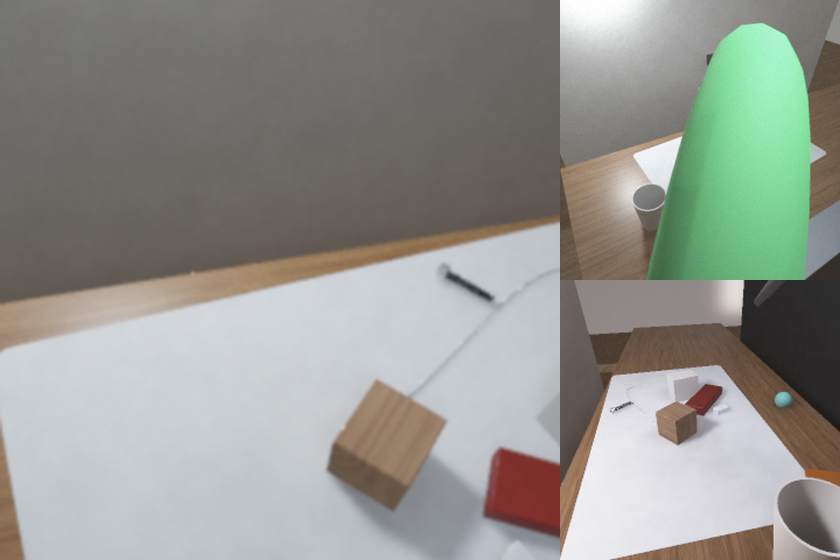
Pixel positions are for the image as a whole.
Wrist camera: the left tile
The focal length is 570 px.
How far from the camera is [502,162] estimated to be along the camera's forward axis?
0.967 meters

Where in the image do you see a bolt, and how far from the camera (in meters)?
[463,282], 0.538 meters

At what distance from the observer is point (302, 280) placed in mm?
550

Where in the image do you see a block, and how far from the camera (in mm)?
(384,445), 380 mm

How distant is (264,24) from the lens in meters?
0.721

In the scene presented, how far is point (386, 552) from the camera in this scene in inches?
15.35
